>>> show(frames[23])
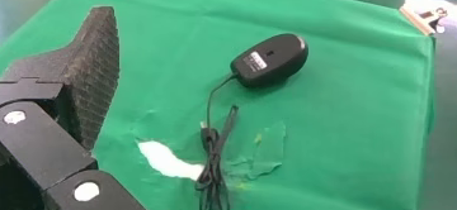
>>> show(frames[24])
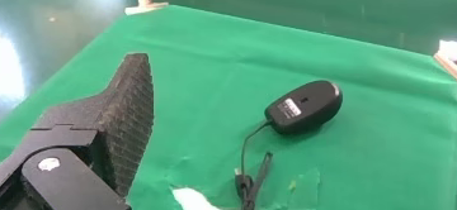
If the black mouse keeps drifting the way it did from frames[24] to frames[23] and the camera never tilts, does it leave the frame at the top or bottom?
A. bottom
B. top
B

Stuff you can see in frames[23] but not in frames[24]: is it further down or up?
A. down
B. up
A

